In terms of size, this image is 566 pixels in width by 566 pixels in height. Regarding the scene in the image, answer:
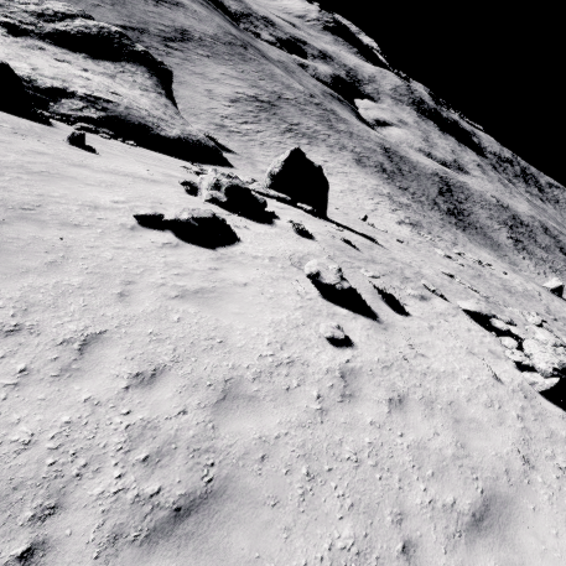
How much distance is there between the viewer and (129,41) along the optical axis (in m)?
37.3

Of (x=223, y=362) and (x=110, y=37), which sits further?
(x=110, y=37)

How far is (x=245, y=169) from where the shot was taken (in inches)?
1291

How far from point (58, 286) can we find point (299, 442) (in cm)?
481

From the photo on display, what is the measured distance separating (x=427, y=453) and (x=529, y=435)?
2.47 metres

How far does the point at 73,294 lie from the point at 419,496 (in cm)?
634

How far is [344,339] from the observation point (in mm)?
8061

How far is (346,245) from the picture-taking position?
13.1m

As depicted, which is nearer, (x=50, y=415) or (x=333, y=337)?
(x=50, y=415)

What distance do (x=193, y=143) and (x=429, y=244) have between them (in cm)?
2042

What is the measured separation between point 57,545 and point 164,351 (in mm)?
2770

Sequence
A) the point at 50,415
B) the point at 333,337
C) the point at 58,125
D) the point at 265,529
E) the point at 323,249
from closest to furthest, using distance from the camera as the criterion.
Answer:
1. the point at 265,529
2. the point at 50,415
3. the point at 333,337
4. the point at 323,249
5. the point at 58,125

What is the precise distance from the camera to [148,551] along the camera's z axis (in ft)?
14.2

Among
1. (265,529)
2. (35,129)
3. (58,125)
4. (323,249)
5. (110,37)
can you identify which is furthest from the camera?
(110,37)

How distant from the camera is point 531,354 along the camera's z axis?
349 inches

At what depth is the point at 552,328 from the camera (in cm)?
2140

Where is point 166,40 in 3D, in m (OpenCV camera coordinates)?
(-18.18, -38.32, 60.76)

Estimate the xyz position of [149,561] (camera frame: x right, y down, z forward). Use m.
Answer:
(-1.32, 2.77, 4.28)

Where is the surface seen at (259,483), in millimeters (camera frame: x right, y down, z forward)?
(-277, 2503, 5219)

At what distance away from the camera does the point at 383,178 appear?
59964 mm

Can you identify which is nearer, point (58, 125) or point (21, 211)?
point (21, 211)

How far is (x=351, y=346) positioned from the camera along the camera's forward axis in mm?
7937

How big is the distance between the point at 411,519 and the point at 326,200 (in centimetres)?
1548
